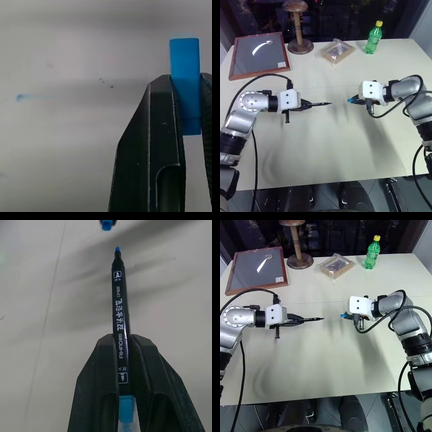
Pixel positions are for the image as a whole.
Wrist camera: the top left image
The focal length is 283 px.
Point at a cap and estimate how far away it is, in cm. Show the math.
Location: (185, 70)
Edge pixels: (184, 37), (188, 135)
Apparent size = √((188 - 184)² + (135 - 37)²) = 98 px
True size ≈ 3.2 cm
Depth = focal length × true size / apparent size = 283 × 3.2 / 98 = 9.2 cm
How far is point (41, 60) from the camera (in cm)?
15.7
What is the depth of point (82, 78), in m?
0.162
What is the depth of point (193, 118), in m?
0.092
